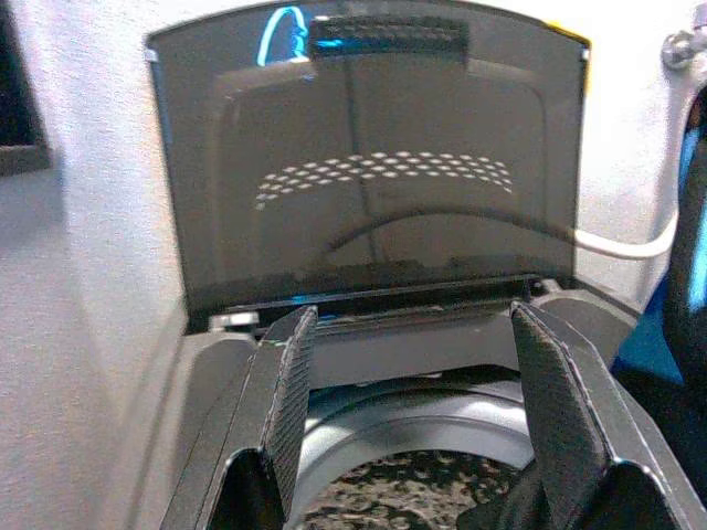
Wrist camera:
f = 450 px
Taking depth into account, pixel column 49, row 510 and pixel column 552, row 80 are 26.6 inches apart.
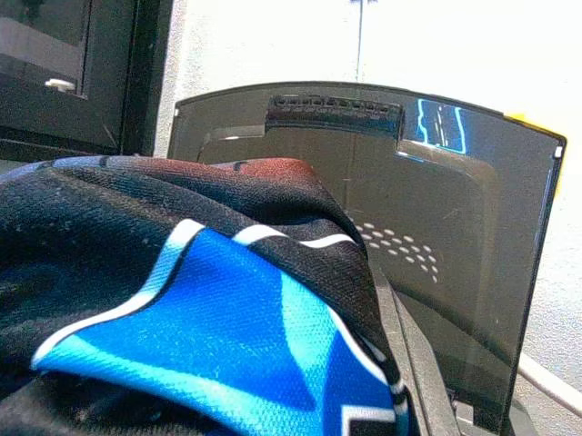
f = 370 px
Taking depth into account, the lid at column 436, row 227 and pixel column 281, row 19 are 18.2 inches apart.
